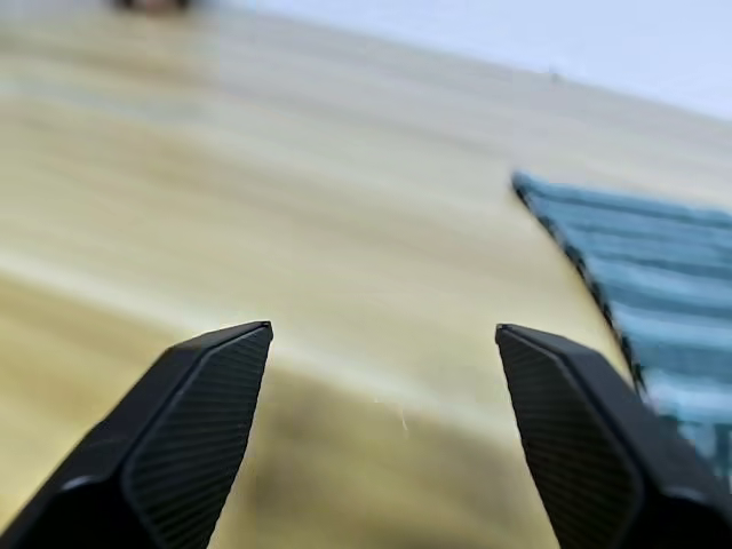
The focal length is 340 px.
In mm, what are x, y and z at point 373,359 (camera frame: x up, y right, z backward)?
(-25, 1, -138)

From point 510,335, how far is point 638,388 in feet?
0.319

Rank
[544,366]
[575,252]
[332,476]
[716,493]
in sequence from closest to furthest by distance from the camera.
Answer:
[716,493]
[544,366]
[332,476]
[575,252]

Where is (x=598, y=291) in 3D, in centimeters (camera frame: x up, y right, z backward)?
(0.3, 12.1, -18.5)

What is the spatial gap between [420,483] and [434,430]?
18mm

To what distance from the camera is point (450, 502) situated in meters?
0.104

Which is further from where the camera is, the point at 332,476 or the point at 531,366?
the point at 332,476

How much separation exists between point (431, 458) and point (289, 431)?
0.047 meters

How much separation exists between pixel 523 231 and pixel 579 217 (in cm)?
4.7

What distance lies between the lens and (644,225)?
241 millimetres

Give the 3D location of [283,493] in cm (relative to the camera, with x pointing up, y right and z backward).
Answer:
(-5.7, -2.6, -10.2)

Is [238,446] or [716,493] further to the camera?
[238,446]

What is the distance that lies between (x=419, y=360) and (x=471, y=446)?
0.122ft

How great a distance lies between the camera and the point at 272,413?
0.386ft

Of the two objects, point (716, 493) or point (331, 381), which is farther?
point (331, 381)

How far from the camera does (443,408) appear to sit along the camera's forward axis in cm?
12.7

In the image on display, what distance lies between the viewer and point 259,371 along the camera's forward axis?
91mm

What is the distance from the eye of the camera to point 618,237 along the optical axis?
0.739 feet

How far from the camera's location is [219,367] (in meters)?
0.071

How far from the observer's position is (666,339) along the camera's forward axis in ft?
0.543

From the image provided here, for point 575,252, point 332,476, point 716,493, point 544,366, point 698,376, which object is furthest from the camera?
point 575,252

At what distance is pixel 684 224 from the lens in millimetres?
249

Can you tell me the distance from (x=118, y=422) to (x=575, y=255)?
0.742 feet
